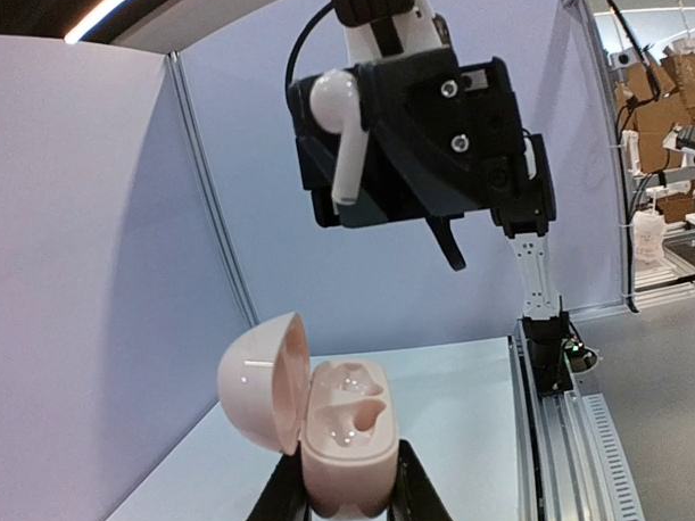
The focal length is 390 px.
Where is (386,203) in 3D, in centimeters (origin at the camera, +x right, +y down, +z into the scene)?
(1.5, -2.2, 14.7)

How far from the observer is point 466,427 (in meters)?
0.604

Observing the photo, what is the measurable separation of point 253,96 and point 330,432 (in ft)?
3.225

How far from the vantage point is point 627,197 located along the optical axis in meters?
0.704

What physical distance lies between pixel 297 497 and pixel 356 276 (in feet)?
3.004

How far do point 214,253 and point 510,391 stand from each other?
812mm

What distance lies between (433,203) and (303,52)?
861 millimetres

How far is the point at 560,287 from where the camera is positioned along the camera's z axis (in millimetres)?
837

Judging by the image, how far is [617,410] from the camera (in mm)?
502

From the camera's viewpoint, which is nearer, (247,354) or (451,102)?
(247,354)

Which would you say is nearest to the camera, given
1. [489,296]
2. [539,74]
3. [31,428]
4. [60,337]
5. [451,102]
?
[451,102]

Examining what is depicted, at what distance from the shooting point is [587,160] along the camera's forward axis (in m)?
0.728

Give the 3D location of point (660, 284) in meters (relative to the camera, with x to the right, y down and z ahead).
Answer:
(0.828, 0.066, 0.796)

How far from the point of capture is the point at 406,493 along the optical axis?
6.9 cm

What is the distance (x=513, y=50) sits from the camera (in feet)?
2.299

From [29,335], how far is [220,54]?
2.667 feet

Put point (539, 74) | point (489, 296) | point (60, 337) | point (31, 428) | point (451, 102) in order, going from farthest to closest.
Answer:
point (489, 296), point (539, 74), point (60, 337), point (31, 428), point (451, 102)

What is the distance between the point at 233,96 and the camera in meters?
0.926

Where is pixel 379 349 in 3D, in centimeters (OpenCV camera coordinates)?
(8.6, 24.2, 103.1)

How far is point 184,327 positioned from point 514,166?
34.67 inches

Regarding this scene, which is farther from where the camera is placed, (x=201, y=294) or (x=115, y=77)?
(x=201, y=294)

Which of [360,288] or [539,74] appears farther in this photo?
[360,288]

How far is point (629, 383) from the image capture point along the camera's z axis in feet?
1.776
